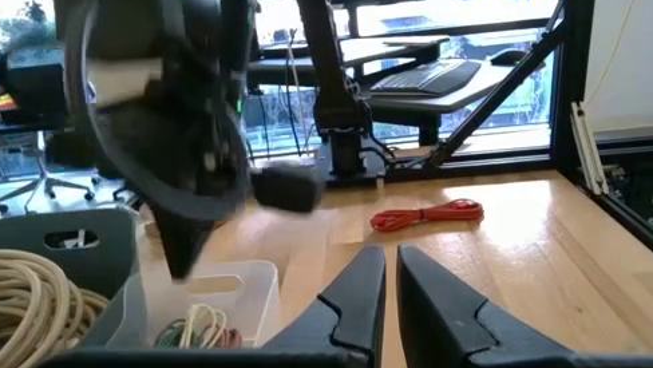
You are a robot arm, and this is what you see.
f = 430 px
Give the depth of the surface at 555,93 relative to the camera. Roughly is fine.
0.67 m.
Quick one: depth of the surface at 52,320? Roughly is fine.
0.34 m.
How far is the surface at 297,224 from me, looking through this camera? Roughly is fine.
0.64 m.
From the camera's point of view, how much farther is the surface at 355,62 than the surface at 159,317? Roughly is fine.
0.69 m.
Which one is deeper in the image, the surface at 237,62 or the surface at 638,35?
The surface at 638,35.
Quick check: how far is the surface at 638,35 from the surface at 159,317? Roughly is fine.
3.32 m.
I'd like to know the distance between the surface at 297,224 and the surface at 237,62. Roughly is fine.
0.38 m.
